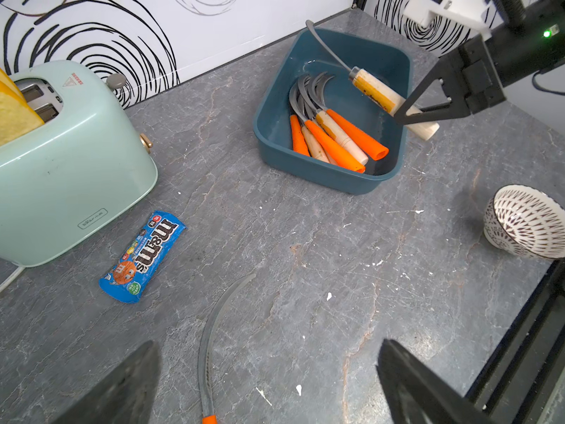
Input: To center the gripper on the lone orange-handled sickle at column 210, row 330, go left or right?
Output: Left.
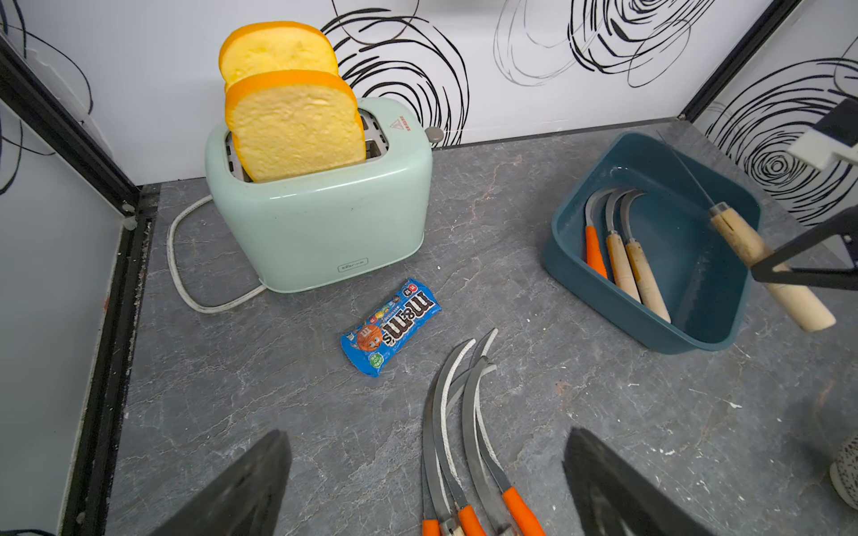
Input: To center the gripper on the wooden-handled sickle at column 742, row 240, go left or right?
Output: Right.
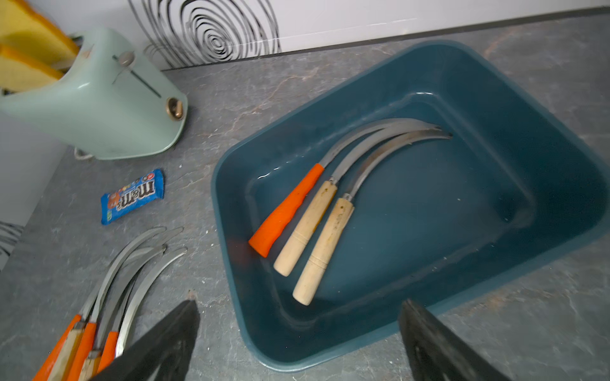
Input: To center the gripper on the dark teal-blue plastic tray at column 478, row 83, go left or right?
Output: Right.
